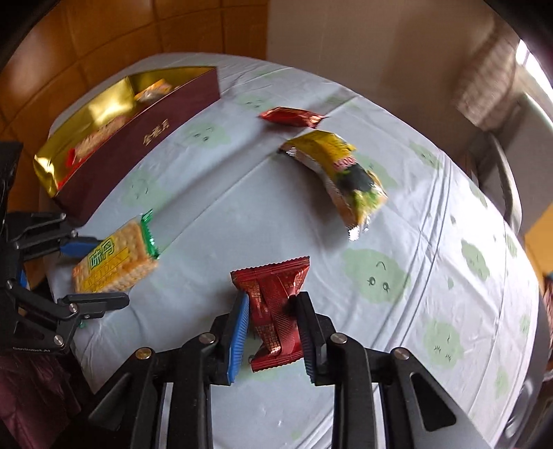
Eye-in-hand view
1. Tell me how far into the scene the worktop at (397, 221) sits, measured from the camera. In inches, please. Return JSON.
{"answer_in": 7.2}
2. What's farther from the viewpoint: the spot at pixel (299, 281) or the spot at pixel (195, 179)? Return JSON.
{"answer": "spot at pixel (195, 179)"}
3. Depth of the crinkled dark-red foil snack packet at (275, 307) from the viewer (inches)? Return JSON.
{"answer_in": 4.7}
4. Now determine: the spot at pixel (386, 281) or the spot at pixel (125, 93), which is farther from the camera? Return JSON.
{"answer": "spot at pixel (125, 93)"}
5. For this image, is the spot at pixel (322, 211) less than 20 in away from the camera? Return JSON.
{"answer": true}
